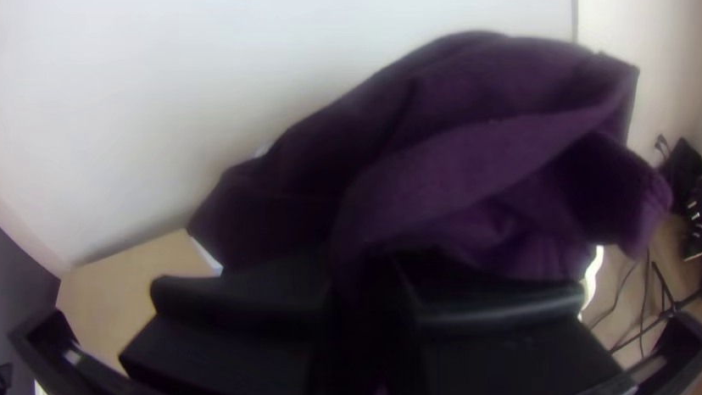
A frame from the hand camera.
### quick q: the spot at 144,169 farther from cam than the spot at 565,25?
yes

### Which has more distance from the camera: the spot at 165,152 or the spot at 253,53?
the spot at 165,152

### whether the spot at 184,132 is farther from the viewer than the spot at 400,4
yes

